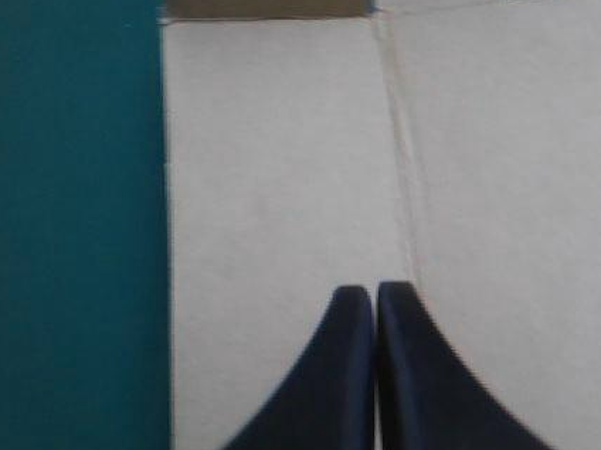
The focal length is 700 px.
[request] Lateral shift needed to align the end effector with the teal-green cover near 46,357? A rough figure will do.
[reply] 13 centimetres left, more or less.
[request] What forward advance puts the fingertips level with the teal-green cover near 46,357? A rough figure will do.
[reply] 15 centimetres ahead.
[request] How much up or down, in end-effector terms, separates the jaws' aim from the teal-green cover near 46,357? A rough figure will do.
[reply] Go 11 centimetres down.
